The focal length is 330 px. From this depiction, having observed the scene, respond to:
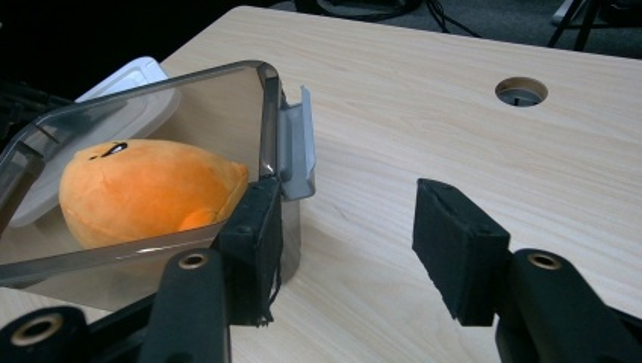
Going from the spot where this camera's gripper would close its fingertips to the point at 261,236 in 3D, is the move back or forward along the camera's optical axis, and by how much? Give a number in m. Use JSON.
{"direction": "back", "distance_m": 0.039}

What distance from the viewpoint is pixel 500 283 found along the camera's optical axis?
0.238 ft

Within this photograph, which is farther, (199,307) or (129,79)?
(129,79)

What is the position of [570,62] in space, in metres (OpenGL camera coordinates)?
(0.278, 0.132, -0.363)

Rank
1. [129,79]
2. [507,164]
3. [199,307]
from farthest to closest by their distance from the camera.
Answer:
[129,79] → [507,164] → [199,307]

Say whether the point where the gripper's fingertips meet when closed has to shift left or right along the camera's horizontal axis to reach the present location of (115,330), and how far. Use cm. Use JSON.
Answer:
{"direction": "left", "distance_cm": 4.7}

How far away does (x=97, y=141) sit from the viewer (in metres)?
0.31

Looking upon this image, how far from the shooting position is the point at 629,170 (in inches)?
10.86

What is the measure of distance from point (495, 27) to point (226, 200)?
161.0 centimetres

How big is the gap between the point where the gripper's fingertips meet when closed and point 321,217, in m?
0.20

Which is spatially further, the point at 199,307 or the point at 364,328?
the point at 364,328

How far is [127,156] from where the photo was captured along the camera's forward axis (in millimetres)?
250

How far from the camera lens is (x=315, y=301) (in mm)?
269

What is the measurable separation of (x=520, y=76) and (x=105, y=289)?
1.483 feet

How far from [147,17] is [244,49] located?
1.225 ft

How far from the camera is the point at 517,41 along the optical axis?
135.8 cm

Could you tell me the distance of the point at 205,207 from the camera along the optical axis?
245mm

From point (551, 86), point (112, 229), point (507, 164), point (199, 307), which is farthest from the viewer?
point (551, 86)

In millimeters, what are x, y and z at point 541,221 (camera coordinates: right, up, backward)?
(180, -33, -266)

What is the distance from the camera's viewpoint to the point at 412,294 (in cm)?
25.5

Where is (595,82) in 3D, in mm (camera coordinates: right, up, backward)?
(286, 103, -339)

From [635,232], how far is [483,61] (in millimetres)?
240

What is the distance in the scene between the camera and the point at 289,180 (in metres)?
0.21

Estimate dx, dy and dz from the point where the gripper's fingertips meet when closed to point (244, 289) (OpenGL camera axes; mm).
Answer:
(-26, -18, 39)

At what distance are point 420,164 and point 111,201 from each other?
26.5 cm

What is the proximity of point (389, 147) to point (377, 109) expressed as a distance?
0.06m

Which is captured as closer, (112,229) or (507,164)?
(112,229)
